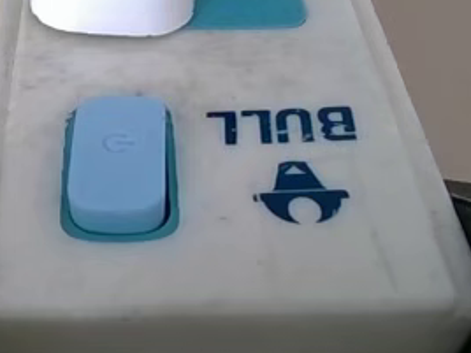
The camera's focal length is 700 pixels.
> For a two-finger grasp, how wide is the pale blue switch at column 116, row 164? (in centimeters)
It's about 1.2 cm across.
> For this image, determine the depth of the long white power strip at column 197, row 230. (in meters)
The depth is 0.076 m.
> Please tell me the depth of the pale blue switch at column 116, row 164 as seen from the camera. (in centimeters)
Close to 7.8 cm.
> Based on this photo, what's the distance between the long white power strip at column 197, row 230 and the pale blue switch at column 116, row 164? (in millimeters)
The distance is about 12 mm.
